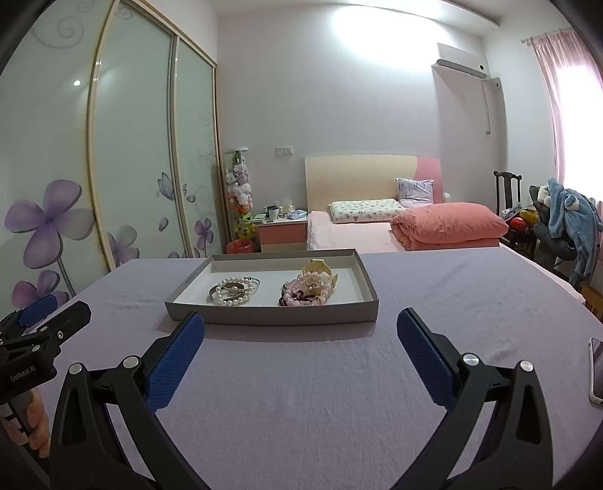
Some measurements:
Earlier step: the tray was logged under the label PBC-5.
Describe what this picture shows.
A gripper's jaws reach over a cloth-covered surface holding a tray of jewellery, in a bedroom with a bed, sliding doors and a curtained window.

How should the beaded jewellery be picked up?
Gently, without pulling on the strands.

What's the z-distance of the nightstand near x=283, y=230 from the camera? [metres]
2.11

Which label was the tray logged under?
PBC-5

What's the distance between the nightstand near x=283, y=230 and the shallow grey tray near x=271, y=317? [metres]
1.82

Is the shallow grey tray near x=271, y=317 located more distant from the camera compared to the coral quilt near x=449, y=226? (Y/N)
N

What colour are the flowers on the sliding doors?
The flowers are purple.

